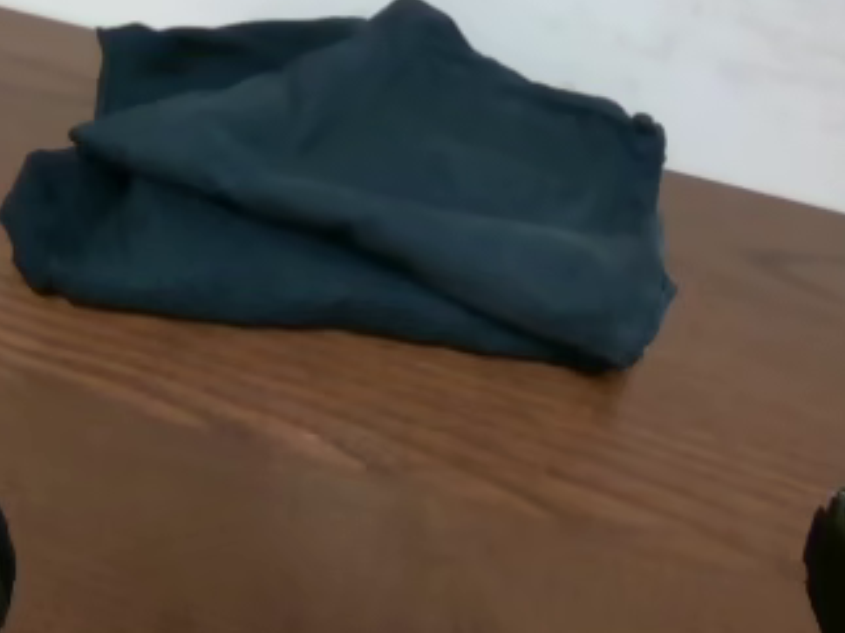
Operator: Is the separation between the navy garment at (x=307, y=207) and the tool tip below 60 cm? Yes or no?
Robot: yes
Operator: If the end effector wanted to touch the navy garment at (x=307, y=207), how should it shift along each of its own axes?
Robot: left: 4.6 cm; down: 7.9 cm; forward: 26.7 cm
